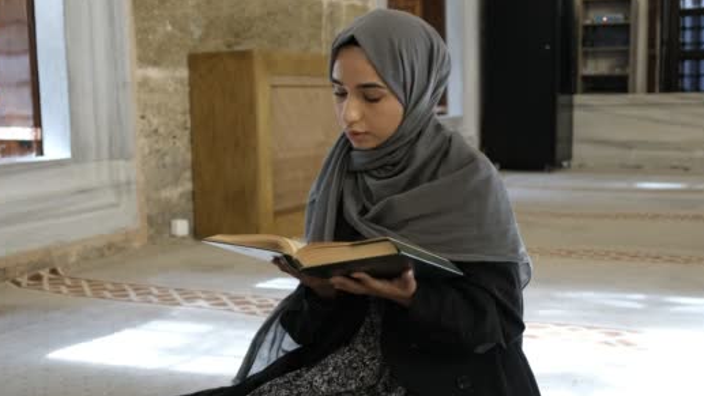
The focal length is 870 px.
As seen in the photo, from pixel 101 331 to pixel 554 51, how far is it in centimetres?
596

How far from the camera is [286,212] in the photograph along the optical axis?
14.4ft

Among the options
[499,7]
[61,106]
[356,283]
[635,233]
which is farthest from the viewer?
[499,7]

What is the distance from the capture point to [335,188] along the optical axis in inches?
60.3

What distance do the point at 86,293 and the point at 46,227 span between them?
0.54m

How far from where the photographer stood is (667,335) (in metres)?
2.56

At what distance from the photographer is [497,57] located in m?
8.00

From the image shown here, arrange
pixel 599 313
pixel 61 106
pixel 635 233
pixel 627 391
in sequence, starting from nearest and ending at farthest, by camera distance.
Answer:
pixel 627 391
pixel 599 313
pixel 61 106
pixel 635 233

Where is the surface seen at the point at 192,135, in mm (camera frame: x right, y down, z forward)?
(-811, -319, 4388)

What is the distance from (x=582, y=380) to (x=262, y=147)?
231 cm

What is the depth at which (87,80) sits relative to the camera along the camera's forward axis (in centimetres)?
385

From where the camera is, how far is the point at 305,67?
176 inches

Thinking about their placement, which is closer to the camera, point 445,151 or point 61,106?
point 445,151

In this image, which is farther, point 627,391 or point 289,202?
point 289,202

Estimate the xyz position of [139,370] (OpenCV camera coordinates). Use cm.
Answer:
(-57, 46, 229)

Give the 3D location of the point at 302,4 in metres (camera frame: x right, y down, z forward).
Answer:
(-0.30, -1.19, 5.31)

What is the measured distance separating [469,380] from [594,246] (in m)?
2.92

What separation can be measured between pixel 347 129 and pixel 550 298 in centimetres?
184

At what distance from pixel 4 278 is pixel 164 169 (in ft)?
3.47

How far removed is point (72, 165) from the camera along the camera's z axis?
3.75 m

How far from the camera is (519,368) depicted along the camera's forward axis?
4.88 feet

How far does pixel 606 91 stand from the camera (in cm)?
1213

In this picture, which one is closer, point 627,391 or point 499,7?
point 627,391
